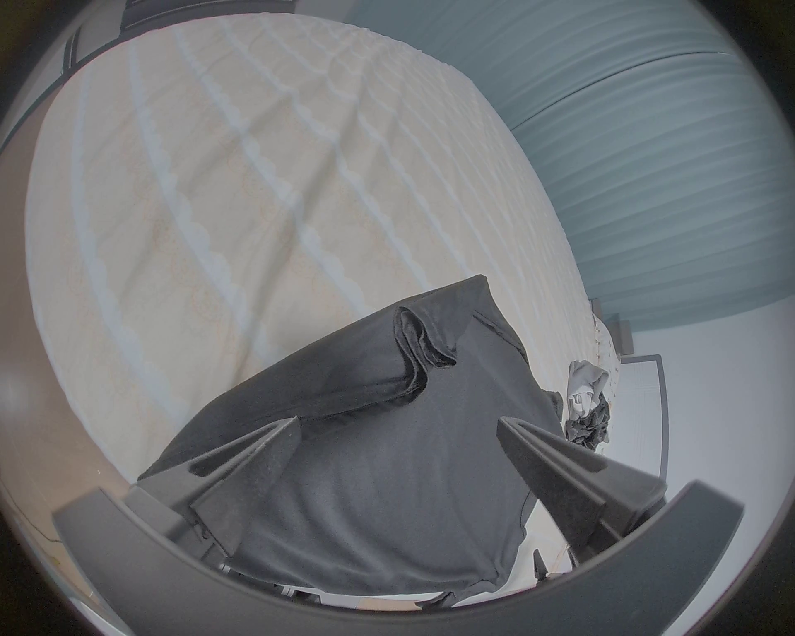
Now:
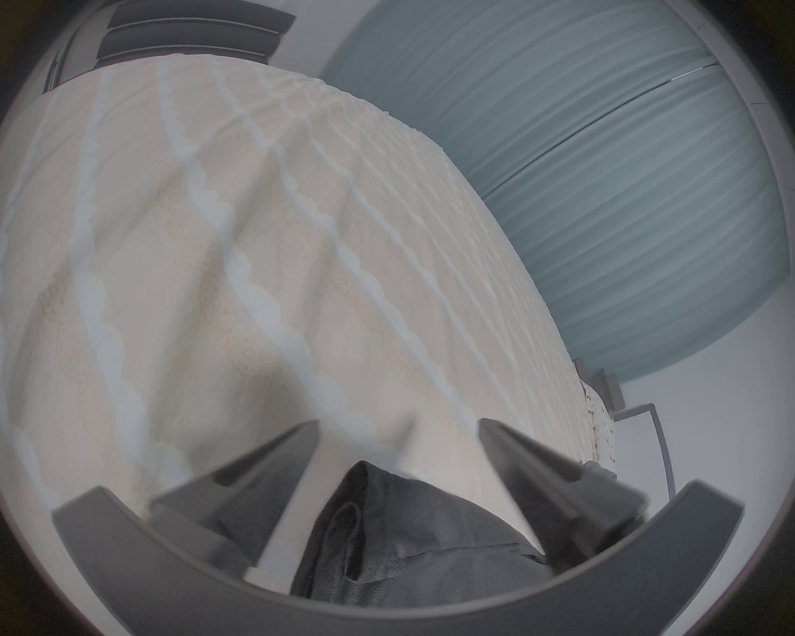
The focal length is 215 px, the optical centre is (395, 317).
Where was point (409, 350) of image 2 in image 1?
[432, 168]
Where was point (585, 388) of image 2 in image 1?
[596, 320]
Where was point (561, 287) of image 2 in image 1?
[583, 222]
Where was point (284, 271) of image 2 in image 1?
[377, 122]
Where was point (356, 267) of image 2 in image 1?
[406, 130]
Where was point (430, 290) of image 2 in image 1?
[446, 154]
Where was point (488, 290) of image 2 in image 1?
[493, 176]
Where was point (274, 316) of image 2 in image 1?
[376, 133]
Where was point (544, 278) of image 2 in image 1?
[568, 211]
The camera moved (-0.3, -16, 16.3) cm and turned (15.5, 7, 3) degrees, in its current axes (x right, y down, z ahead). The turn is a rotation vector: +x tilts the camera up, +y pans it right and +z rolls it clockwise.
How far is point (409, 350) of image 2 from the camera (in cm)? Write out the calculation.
Same point in image 1: (432, 168)
Lens distortion: too large to triangulate
Depth by eye ≈ 15.8 cm
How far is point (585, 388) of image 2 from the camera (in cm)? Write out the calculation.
Same point in image 1: (596, 320)
Lens distortion: too large to triangulate
Depth by eye ≈ 97.7 cm
